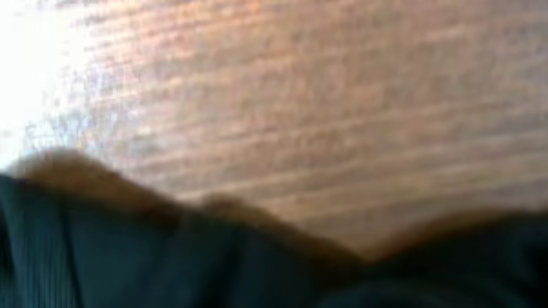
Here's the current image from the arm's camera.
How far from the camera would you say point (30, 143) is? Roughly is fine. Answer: 12 cm
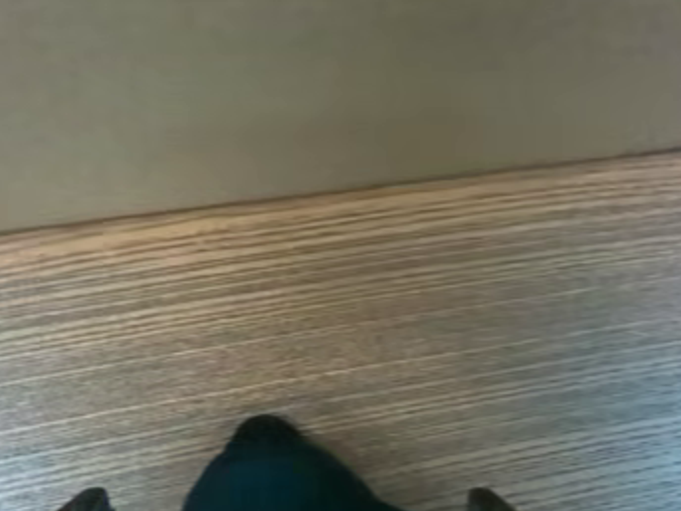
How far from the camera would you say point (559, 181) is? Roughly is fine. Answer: 25 cm
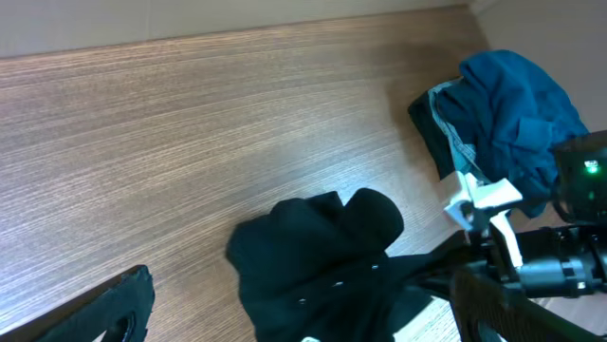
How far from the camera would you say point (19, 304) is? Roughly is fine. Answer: 27 cm
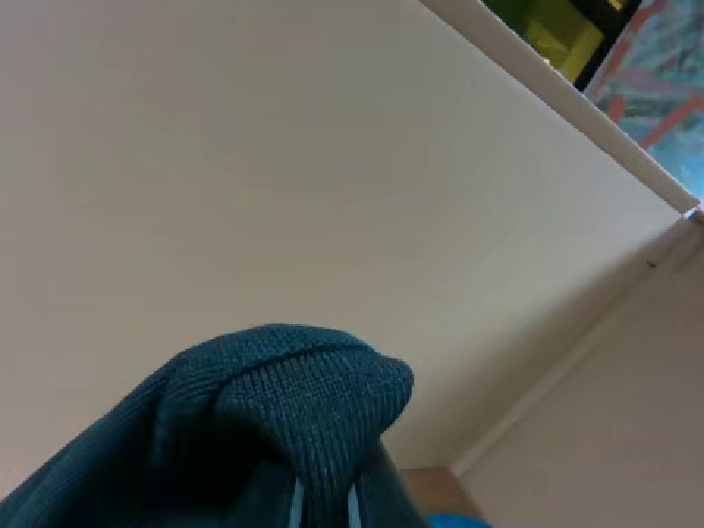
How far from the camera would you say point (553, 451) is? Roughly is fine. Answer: 92 cm
